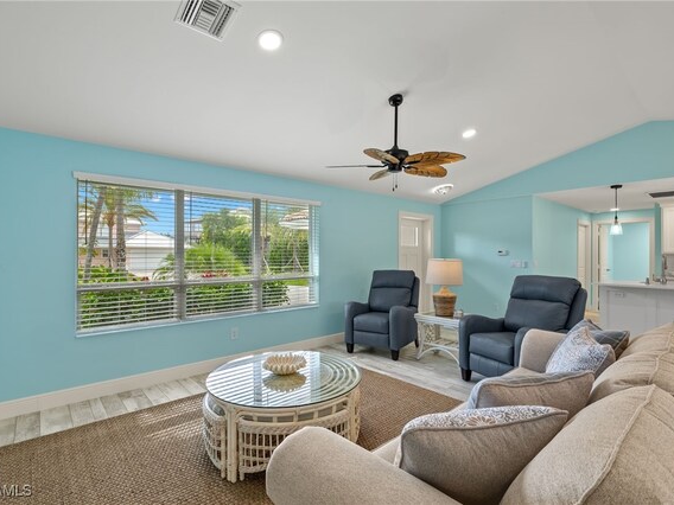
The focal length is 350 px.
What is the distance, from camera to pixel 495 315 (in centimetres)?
595

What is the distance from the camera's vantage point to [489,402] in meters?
1.13

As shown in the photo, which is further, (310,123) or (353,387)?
(310,123)

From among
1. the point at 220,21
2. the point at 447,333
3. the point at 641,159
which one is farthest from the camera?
the point at 447,333

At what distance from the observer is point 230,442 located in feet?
6.42

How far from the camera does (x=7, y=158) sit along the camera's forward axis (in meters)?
2.71

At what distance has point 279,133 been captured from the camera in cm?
341

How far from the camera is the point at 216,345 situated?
12.7ft

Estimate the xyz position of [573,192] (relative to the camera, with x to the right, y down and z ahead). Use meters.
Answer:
(3.45, -0.87, 5.24)

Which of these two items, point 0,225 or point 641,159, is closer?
point 0,225

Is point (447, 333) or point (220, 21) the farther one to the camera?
point (447, 333)

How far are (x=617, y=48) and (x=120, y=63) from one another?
3.66 metres

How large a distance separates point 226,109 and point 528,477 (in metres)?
3.04

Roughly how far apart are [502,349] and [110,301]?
140 inches

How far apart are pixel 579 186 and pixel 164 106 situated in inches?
203

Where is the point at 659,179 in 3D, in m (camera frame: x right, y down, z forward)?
(3.84, -0.87, 4.30)

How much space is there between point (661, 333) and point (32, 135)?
4.42 m

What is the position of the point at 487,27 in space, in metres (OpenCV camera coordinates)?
(1.03, -1.54, 2.45)

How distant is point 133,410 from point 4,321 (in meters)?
1.21

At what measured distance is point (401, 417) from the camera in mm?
2743

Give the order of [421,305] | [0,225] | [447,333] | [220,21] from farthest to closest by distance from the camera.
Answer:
[421,305] → [447,333] → [0,225] → [220,21]

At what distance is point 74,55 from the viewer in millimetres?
2176

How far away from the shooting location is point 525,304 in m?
3.55
